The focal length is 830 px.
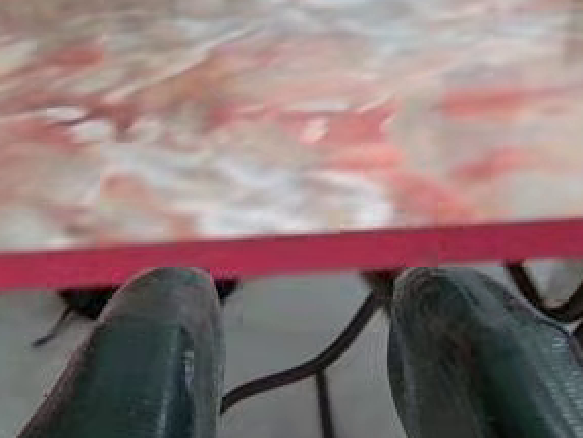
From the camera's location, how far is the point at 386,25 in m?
0.58

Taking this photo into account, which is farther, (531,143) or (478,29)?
(478,29)

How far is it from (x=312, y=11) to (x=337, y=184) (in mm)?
293

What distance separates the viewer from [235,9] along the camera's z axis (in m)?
0.64

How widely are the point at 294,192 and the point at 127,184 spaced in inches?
3.03

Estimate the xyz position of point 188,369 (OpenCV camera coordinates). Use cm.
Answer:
(-0.9, 1.4, 7.4)

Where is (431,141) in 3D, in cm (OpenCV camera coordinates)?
(6.6, -3.7, 39.9)

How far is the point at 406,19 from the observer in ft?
1.94

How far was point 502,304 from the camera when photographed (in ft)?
0.27

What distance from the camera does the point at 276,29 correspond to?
58.0 centimetres

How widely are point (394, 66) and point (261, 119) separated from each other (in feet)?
0.36

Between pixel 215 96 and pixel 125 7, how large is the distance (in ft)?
0.80

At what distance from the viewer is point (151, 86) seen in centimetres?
48.7

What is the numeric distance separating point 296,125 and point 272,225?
104 millimetres

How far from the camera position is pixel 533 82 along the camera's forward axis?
1.527 ft

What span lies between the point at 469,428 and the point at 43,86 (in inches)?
18.38

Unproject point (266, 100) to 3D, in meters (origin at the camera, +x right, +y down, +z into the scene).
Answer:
(-0.015, -0.065, 0.458)

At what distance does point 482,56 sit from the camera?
50.9 centimetres

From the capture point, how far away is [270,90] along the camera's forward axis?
0.47 metres
